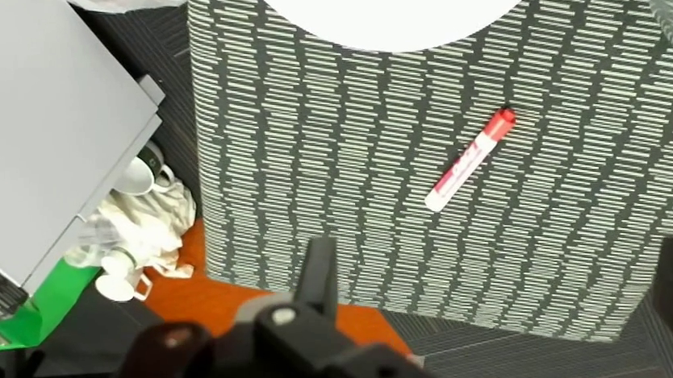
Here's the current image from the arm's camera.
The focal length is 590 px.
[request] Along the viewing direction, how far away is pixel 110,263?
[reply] 1387mm
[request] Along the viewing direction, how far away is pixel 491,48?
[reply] 455mm
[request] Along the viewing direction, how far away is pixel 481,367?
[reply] 1625mm
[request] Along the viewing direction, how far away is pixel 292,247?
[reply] 629mm
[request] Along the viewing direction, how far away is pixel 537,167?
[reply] 518mm
